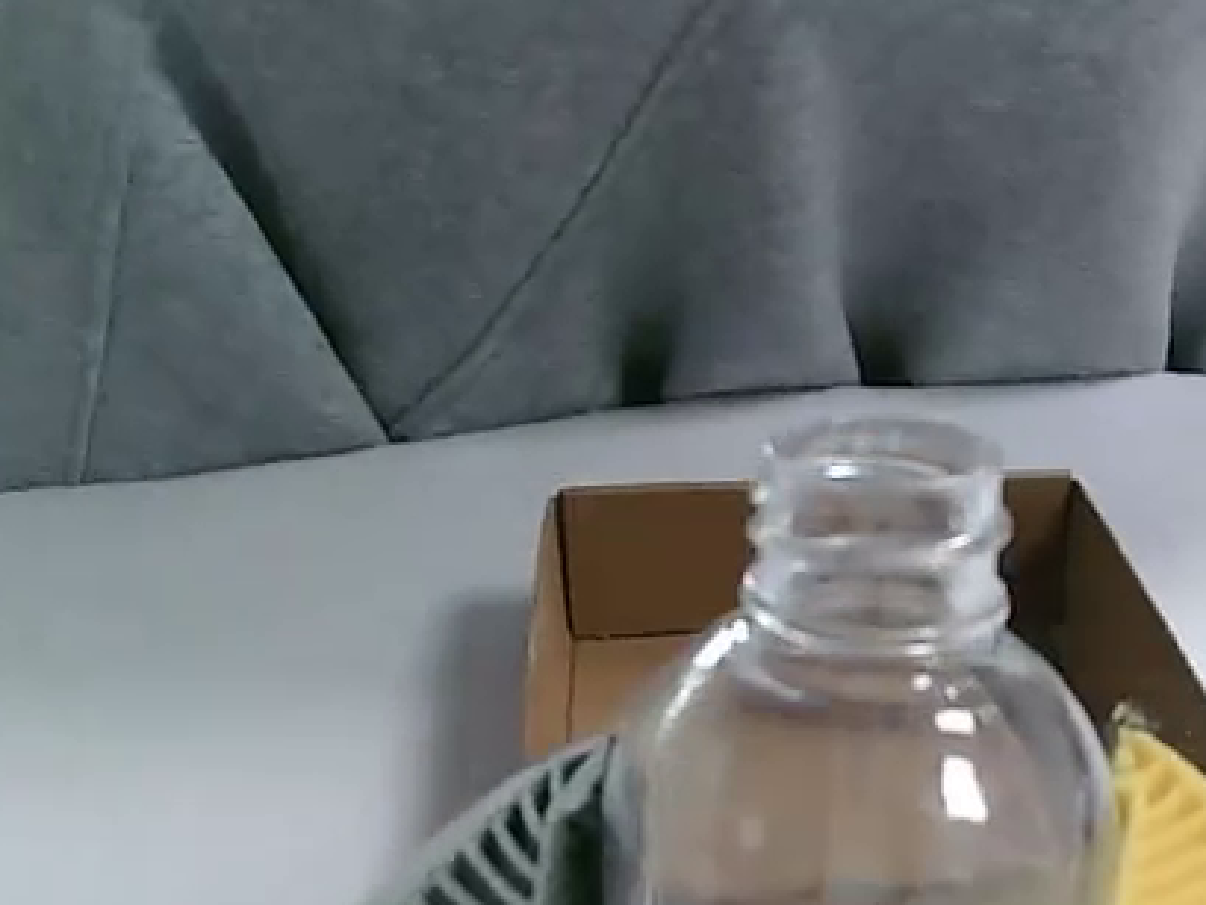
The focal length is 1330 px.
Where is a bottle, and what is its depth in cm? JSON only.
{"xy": [859, 844], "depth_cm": 9.5}
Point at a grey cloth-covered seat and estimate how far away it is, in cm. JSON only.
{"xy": [355, 172], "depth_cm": 44.9}
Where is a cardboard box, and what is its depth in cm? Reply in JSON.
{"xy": [638, 564], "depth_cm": 42.2}
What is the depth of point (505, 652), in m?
0.40
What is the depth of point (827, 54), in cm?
46.3
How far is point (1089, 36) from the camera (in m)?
0.47
